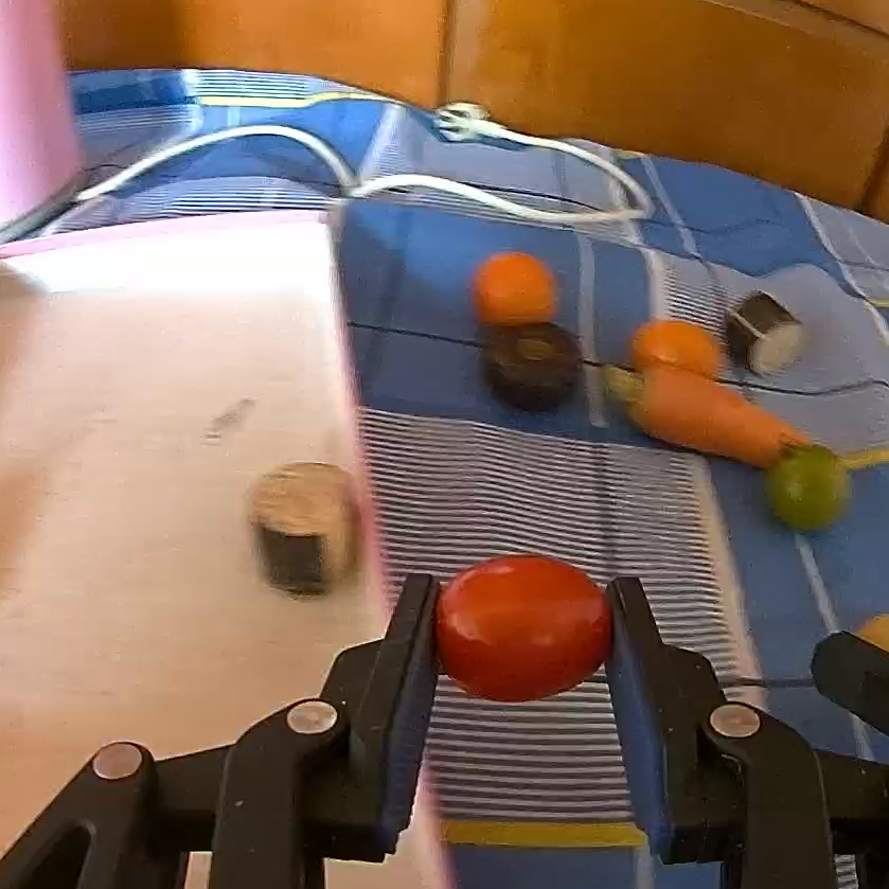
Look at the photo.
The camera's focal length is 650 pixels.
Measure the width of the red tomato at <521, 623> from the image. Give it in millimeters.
About 29 millimeters

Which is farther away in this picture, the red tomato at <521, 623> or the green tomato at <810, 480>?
The green tomato

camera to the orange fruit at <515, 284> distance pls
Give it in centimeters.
About 27.4 centimeters

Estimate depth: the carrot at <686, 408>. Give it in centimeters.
About 24.8 centimeters

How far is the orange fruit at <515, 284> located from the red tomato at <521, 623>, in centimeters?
About 19.5 centimeters

